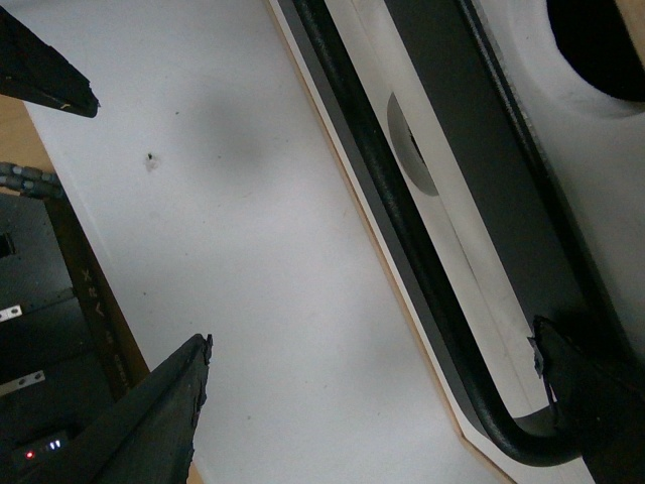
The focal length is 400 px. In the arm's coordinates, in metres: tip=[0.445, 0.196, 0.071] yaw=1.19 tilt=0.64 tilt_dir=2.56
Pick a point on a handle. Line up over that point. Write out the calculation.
Handle: at (418, 252)
Going straight down, the gripper lands at: (296, 305)
Offset right in the image ~ 0.011 m
Offset up in the image ~ 0.019 m
Image right, in the arm's axes = (cos(yaw), sin(yaw)) = (cos(1.19), sin(1.19)) = (0.372, 0.928)
Image up, in the arm's axes = (-sin(yaw), cos(yaw)) = (-0.928, 0.372)
Move = offset right * image right + offset up * image up = 0.011 * (0.372, 0.928) + 0.019 * (-0.928, 0.372) = (-0.014, 0.017) m
Target = tip + move = (0.445, 0.196) + (-0.014, 0.017) = (0.431, 0.213) m
Length of the move = sqrt((-0.014)**2 + 0.017**2) = 0.022 m
Lined up already (within 0.02 m)? 0.022 >= 0.02, so no
